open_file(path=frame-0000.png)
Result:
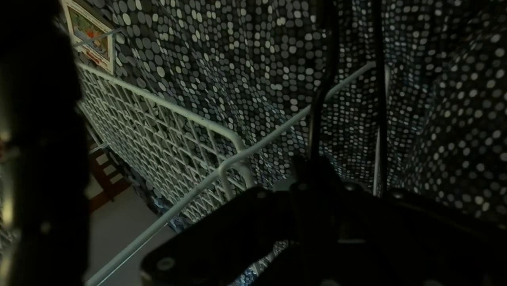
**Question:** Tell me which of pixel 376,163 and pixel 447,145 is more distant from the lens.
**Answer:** pixel 376,163

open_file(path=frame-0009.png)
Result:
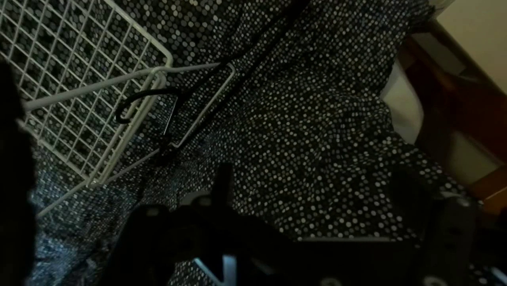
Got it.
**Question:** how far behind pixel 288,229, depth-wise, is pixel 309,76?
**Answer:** roughly 11.2 cm

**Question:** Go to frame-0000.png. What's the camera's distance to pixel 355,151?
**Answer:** roughly 38.0 cm

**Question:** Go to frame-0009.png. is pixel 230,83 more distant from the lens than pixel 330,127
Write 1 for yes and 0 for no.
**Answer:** 1

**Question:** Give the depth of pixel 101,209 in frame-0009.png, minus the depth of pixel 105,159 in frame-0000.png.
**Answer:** -122.6 cm

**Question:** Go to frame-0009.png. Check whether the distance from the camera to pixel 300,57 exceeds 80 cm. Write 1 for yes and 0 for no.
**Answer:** 0

